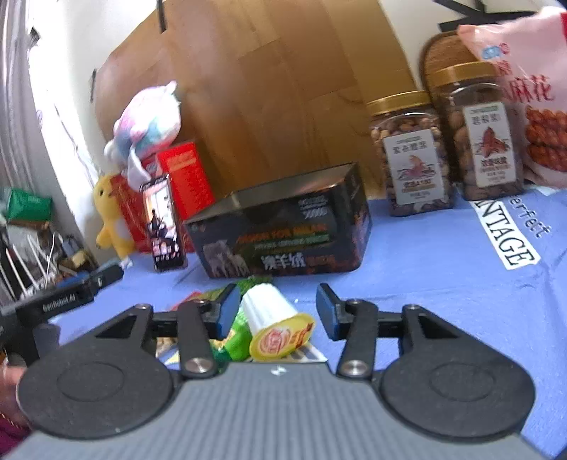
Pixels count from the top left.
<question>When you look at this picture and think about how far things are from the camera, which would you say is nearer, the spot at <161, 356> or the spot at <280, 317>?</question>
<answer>the spot at <280, 317></answer>
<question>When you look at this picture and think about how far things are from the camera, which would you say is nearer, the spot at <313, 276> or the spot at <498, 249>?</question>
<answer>the spot at <498, 249></answer>
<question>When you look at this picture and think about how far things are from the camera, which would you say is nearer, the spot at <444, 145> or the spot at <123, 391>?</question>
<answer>the spot at <123, 391></answer>
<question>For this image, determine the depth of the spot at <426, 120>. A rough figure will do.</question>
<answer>26 cm</answer>
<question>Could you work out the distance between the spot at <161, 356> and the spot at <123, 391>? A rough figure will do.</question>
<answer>20 cm</answer>
